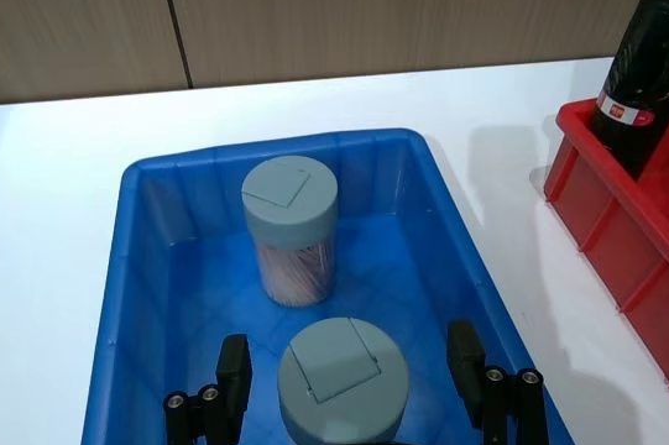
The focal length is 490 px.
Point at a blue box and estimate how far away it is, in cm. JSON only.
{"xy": [184, 289], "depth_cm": 30.2}
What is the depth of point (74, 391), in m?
0.27
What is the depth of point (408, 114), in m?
0.44
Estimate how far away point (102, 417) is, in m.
0.18
